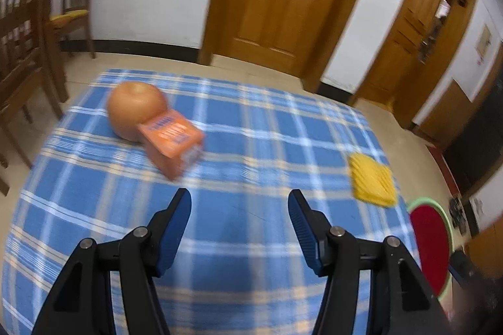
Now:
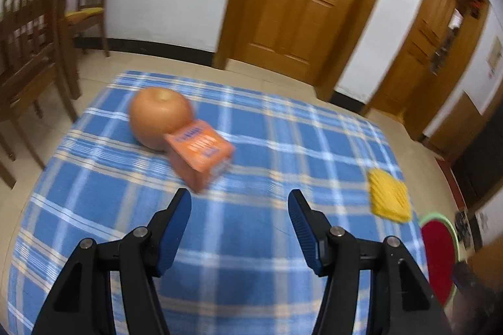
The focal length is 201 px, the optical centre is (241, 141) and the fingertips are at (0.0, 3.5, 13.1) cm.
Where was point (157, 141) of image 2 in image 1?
[133, 133]
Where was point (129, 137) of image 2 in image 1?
[110, 131]
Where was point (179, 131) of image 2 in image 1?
[152, 121]
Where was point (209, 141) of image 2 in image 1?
[180, 129]
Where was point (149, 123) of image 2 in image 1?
[124, 115]
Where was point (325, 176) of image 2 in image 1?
[302, 161]
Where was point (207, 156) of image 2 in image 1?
[178, 143]
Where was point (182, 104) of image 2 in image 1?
[156, 96]
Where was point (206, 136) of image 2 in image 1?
[178, 124]
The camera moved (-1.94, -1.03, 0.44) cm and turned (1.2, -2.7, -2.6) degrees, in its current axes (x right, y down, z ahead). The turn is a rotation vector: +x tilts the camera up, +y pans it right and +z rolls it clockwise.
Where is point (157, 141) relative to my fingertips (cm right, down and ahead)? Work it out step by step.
In image 1: (133, 133)
Lens distortion: too large to triangulate
Depth ≈ 19.0 cm
Right of the camera ≈ -8.5 cm
Down from the camera ≈ 0.1 cm
Offset = (right, down, depth) - fingertips = (-8.5, 0.1, 19.0) - (0.0, 3.5, 13.1) = (-8.5, -3.4, 5.9) cm
Would closing now pinch that exact spot? no
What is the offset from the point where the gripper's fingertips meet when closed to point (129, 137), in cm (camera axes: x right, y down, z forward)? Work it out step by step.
In image 1: (110, 131)
Lens distortion: too large to triangulate
Depth ≈ 21.8 cm
Right of the camera ≈ -13.7 cm
Down from the camera ≈ -0.5 cm
Offset = (right, down, depth) - fingertips = (-13.7, -0.5, 21.8) - (0.0, 3.5, 13.1) = (-13.7, -4.0, 8.7) cm
Would closing now pinch that exact spot? no
